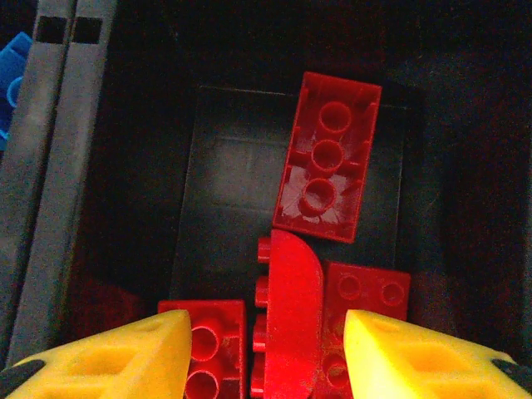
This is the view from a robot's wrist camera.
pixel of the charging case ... not found
